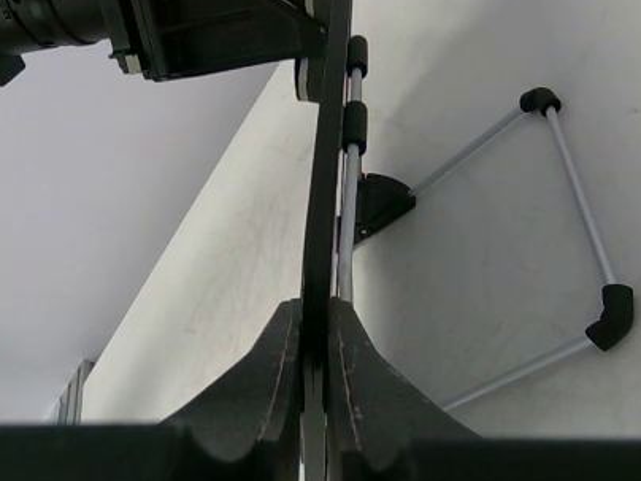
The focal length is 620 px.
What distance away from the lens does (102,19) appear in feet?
1.019

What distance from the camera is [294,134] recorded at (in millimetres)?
626

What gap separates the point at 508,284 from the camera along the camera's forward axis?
28.9 centimetres

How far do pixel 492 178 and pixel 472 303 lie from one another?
74 mm

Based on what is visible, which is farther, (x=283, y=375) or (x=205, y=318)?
(x=205, y=318)

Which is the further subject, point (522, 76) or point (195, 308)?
point (195, 308)

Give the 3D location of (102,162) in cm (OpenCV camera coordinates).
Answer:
(-29.3, -10.4, 82.8)

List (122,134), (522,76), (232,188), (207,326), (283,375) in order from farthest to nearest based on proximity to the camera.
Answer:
(122,134)
(232,188)
(207,326)
(522,76)
(283,375)

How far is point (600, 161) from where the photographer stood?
10.96 inches

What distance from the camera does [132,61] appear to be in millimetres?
297

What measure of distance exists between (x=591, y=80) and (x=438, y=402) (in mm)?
176

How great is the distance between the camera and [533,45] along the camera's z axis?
0.361m

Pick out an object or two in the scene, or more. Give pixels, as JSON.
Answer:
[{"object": "wire stand", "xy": [581, 197]}]

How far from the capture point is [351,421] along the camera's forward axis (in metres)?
0.078

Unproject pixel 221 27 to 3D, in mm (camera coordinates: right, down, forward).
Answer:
(-49, -105, 304)

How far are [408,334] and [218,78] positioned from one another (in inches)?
23.52

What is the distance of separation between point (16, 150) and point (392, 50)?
52.9 centimetres

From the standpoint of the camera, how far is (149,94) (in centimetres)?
81.4
